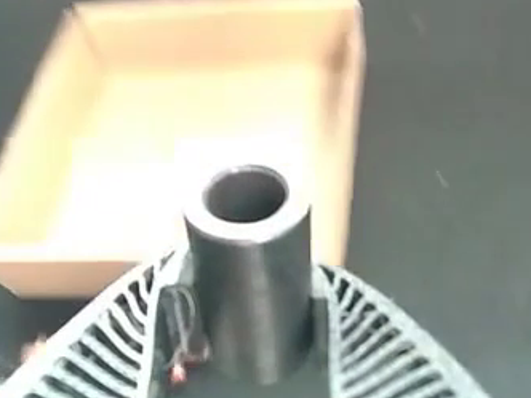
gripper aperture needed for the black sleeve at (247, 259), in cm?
1.9 centimeters
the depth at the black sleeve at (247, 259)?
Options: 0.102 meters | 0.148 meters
0.102 meters
